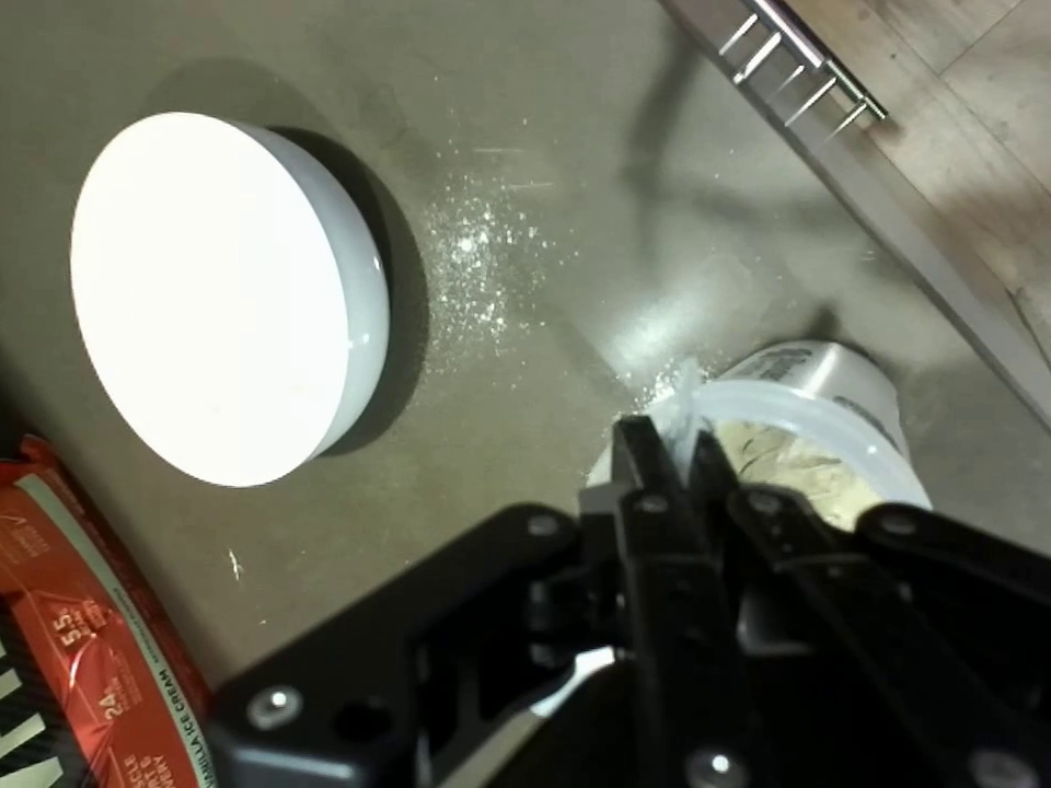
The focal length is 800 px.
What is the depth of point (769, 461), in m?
0.28
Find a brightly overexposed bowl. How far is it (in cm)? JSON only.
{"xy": [229, 286], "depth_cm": 37.1}
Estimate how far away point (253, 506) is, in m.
0.47
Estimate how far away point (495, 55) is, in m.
0.34
